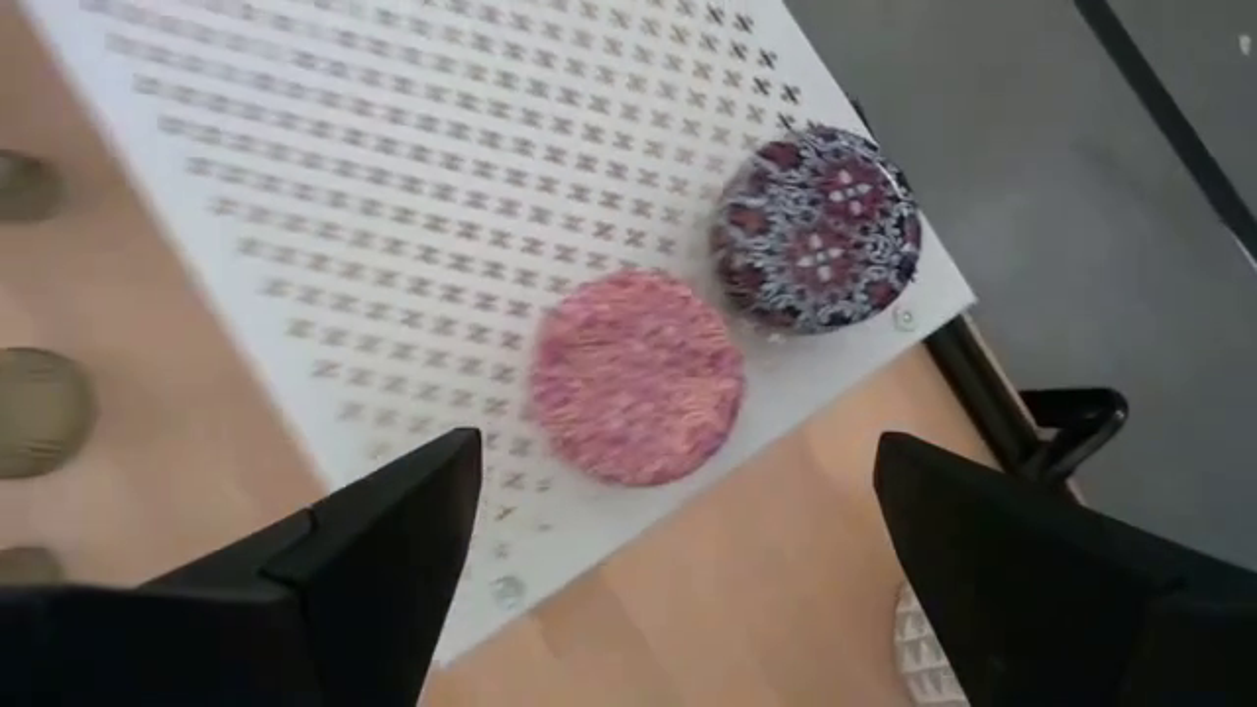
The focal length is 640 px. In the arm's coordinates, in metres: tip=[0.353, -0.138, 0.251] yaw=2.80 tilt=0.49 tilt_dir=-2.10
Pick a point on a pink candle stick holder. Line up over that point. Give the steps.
Pink candle stick holder: at (637, 378)
Where the gripper would land: (642, 450)
Error right in the picture ≈ -0.002 m
Error up in the picture ≈ 0.020 m
Picture right, in the arm's axes = (cos(yaw), sin(yaw)) = (cos(2.80), sin(2.80)) = (-0.942, 0.335)
Picture up, in the arm's axes = (-sin(yaw), cos(yaw)) = (-0.335, -0.942)
Move = error right * picture right + error up * picture up = -0.002 * (-0.942, 0.335) + 0.020 * (-0.335, -0.942) = (-0.005, -0.020) m
Target = tip + move = (0.353, -0.138) + (-0.005, -0.020) = (0.348, -0.158) m
Distance to move = sqrt((-0.005)^2 + (-0.020)^2) = 0.021 m
Lined up before moving (within 0.02 m)? 0.021 >= 0.02, so no
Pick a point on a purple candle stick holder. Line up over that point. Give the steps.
Purple candle stick holder: at (819, 228)
Where the gripper would land: (642, 450)
Error right in the picture ≈ 0.052 m
Error up in the picture ≈ 0.064 m
Picture right, in the arm's axes = (cos(yaw), sin(yaw)) = (cos(2.80), sin(2.80)) = (-0.942, 0.335)
Picture up, in the arm's axes = (-sin(yaw), cos(yaw)) = (-0.335, -0.942)
Move = error right * picture right + error up * picture up = 0.052 * (-0.942, 0.335) + 0.064 * (-0.335, -0.942) = (-0.070, -0.043) m
Target = tip + move = (0.353, -0.138) + (-0.070, -0.043) = (0.283, -0.181) m
Distance to move = sqrt((-0.070)^2 + (-0.043)^2) = 0.082 m
Lined up before moving (within 0.02 m)? 0.082 >= 0.02, so no
